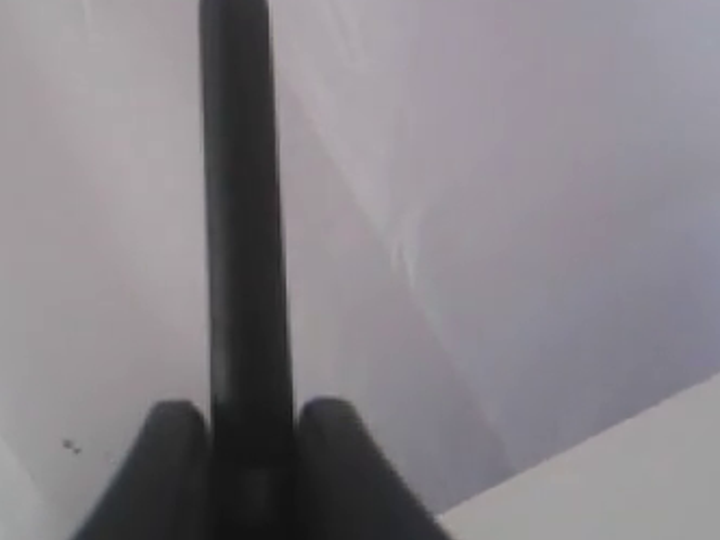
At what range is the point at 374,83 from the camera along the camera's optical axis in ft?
1.90

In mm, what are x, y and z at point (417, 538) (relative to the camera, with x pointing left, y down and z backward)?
(-4, 22, -90)

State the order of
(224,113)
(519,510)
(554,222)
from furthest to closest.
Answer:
(554,222) → (519,510) → (224,113)

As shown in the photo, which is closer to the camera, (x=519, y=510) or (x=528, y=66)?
(x=519, y=510)

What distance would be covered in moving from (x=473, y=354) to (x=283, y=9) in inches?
8.94

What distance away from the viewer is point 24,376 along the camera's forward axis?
601 mm

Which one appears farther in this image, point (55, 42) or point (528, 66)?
point (528, 66)

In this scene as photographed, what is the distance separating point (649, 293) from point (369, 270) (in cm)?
16.2

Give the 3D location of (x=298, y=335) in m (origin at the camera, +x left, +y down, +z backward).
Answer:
(0.035, 0.037, -0.616)

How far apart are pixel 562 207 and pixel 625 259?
0.161 feet

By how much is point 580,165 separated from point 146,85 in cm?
24.4

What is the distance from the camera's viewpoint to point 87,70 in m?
0.56

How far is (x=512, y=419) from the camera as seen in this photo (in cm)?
65.1

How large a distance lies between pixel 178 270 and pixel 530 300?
202 mm

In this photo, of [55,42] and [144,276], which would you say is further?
[144,276]

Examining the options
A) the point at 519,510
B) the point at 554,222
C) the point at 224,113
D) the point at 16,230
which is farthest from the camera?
the point at 554,222

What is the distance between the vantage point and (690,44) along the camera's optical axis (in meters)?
0.60

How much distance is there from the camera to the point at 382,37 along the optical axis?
0.57 metres

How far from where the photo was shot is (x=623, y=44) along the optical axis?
1.955 ft

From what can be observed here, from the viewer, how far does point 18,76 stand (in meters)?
0.55

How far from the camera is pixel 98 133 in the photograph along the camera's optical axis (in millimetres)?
567

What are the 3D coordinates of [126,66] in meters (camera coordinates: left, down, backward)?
(0.124, -0.109, -0.558)
